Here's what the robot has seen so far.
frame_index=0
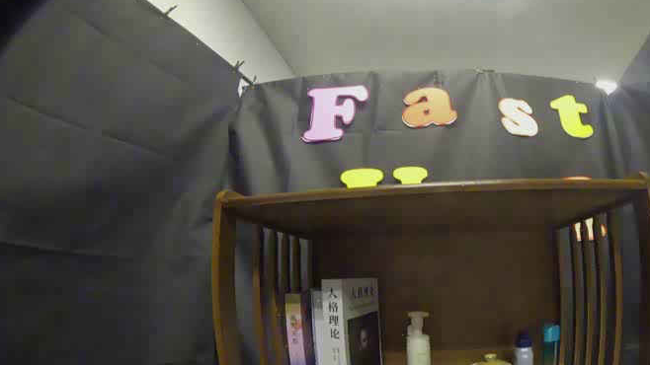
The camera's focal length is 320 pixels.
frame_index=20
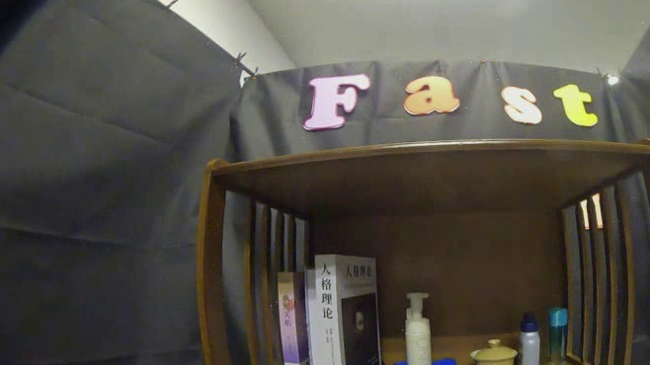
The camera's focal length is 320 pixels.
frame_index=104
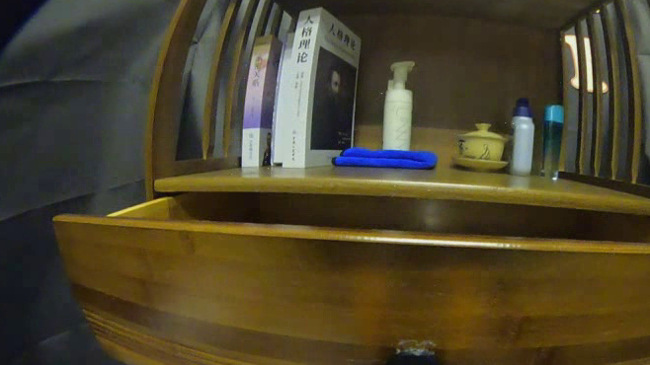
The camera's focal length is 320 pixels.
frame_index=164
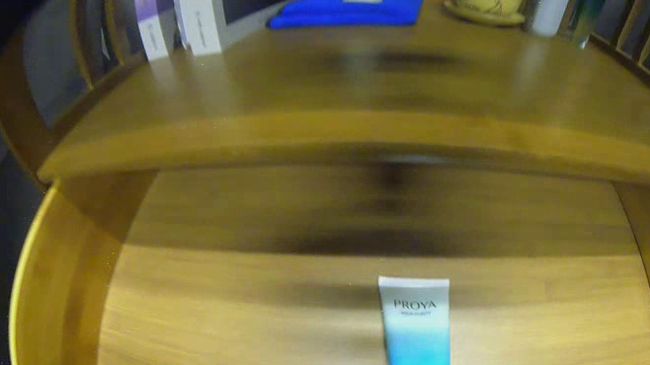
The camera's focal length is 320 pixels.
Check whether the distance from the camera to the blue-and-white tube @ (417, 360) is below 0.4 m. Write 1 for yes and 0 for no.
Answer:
1
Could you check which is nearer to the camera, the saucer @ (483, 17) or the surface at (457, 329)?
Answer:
The surface at (457, 329)
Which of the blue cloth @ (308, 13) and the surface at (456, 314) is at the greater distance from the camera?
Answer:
The blue cloth @ (308, 13)
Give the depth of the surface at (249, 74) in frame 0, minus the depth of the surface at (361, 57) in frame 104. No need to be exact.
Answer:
1.1 m
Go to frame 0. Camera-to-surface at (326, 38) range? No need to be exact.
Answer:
2.5 m
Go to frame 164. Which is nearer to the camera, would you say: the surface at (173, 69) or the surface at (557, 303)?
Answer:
The surface at (557, 303)
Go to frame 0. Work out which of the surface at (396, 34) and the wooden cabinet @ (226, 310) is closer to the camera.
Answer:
The wooden cabinet @ (226, 310)
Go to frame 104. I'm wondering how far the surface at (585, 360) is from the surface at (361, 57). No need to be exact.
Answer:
0.6 m
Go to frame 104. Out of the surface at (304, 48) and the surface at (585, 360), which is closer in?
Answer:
The surface at (585, 360)
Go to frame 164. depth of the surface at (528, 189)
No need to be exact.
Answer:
0.2 m
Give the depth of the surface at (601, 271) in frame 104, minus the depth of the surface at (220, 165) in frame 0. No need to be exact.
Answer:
-1.2 m
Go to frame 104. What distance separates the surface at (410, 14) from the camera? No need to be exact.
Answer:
0.5 m
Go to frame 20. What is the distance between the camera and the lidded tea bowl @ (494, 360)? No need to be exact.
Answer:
0.4 m
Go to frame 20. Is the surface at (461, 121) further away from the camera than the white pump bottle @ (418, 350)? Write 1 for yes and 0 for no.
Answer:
1
